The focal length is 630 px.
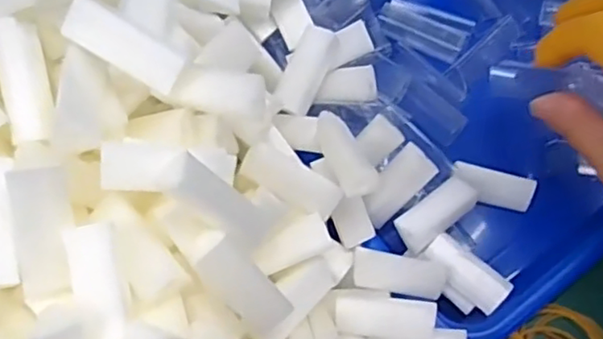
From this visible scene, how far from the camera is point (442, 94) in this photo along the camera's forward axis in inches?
14.58

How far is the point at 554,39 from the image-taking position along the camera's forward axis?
30.6cm

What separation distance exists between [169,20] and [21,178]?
0.09 metres

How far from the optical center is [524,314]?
30.8 centimetres

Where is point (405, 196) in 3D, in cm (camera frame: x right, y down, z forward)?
(5.3, 1.4, 31.3)

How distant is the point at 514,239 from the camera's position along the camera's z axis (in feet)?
1.18

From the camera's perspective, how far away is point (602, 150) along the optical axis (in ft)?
0.94

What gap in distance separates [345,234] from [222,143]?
0.08 meters

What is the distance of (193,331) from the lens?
0.767 ft

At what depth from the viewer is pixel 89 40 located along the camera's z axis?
24.3 centimetres

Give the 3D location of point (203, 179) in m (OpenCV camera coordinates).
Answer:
(-0.035, 0.004, 0.227)

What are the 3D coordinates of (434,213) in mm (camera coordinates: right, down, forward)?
(69, 23, 318)

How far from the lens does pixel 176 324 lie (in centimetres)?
23.2

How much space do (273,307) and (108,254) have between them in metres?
0.07

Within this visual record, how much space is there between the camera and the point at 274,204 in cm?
26.6

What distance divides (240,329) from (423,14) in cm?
23.5

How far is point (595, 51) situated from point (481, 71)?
4.06 inches

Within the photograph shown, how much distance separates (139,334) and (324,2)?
24.5 centimetres
